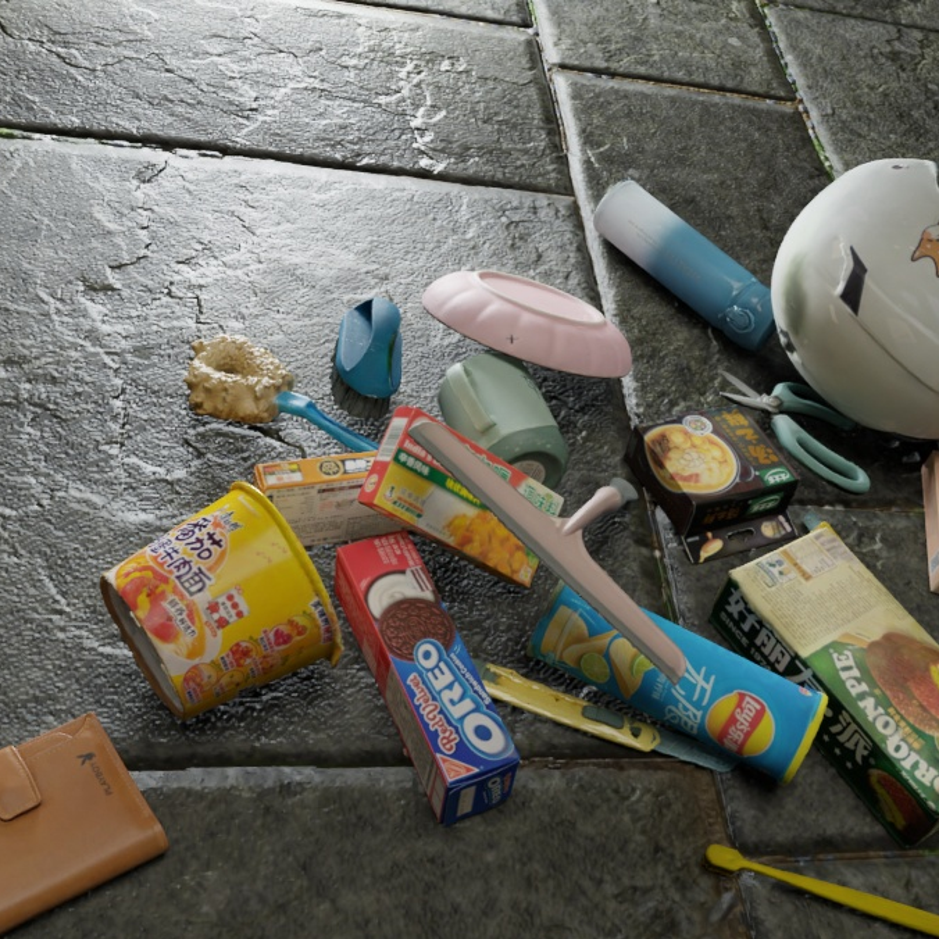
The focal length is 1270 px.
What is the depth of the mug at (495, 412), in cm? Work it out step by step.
Edge pixels: (443, 376), (568, 453)
True size parallel to the image plane: about 11.8 cm
Size in pixels = sqrt((568 - 443)^2 + (453 - 376)^2) = 147 px
Distance = focal length * true size / size in pixels = 1270 * 11.8 / 147 = 101.9 cm
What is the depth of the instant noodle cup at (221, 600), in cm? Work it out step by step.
Edge pixels: (231, 485), (337, 662)
True size parallel to the image plane: about 13.6 cm
Size in pixels = sqrt((337 - 231)^2 + (662 - 485)^2) = 206 px
Distance = focal length * true size / size in pixels = 1270 * 13.6 / 206 = 83.8 cm
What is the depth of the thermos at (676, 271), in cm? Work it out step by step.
Edge pixels: (602, 197), (772, 334)
True size parallel to the image plane: about 21.7 cm
Size in pixels = sqrt((772 - 602)^2 + (334 - 197)^2) = 218 px
Distance = focal length * true size / size in pixels = 1270 * 21.7 / 218 = 126.4 cm
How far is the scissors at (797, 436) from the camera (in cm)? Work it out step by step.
Edge pixels: (720, 372), (871, 486)
True size parallel to the image plane: about 17.2 cm
Size in pixels = sqrt((871 - 720)^2 + (486 - 372)^2) = 189 px
Distance = focal length * true size / size in pixels = 1270 * 17.2 / 189 = 115.6 cm
